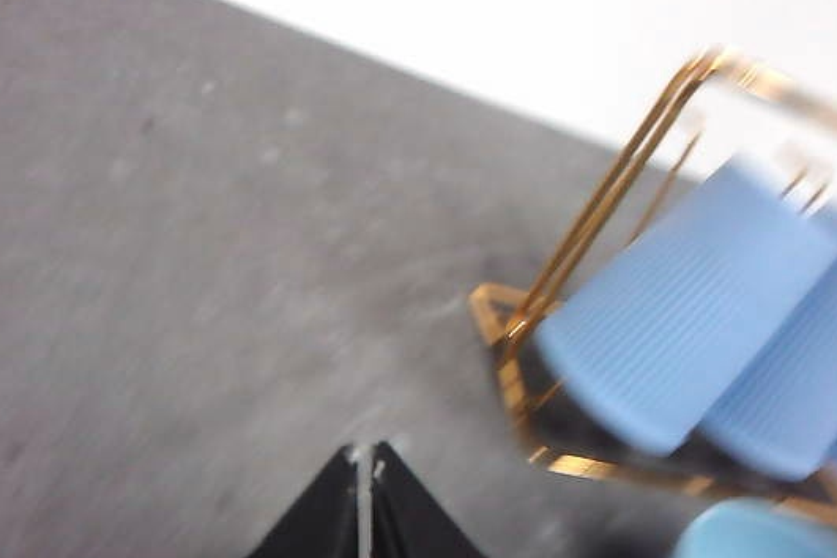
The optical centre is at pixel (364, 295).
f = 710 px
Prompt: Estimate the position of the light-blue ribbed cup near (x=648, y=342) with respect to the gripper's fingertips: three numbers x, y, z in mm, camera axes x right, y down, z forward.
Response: (117, -10, 175)

